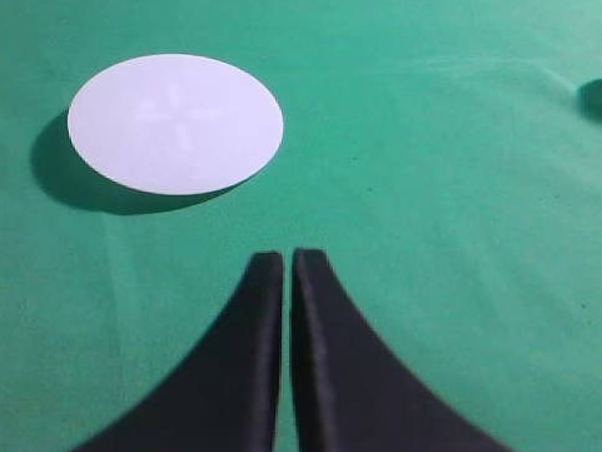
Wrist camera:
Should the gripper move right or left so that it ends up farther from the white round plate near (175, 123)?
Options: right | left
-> right
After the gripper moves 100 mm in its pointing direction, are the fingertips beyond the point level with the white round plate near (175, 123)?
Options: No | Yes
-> No
